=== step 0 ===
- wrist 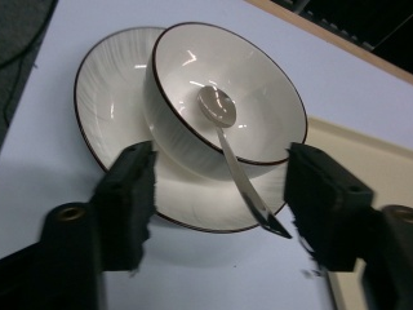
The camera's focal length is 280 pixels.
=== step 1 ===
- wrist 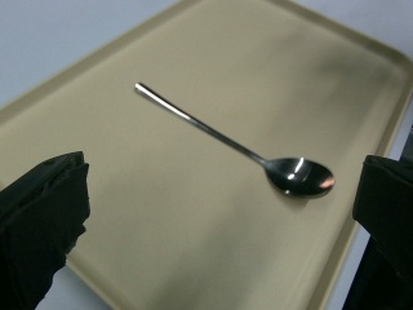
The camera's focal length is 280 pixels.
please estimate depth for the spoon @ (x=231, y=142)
23.7 cm
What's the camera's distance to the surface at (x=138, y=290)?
16.8 cm
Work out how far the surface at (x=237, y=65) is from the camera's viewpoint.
29.5 cm
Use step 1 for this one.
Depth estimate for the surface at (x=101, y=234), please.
18.2 cm
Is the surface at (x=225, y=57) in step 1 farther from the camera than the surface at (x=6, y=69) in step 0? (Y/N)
N
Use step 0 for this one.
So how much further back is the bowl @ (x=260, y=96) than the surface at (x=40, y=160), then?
4.9 cm
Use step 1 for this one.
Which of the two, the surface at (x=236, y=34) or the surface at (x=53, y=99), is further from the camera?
The surface at (x=236, y=34)
